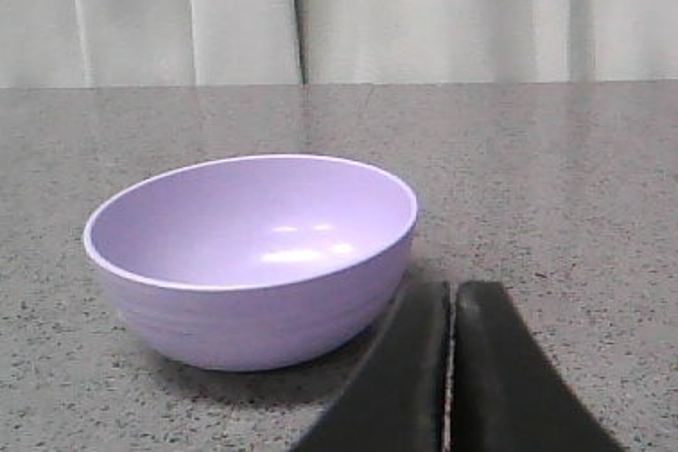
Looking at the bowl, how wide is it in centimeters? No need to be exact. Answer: 12 centimeters
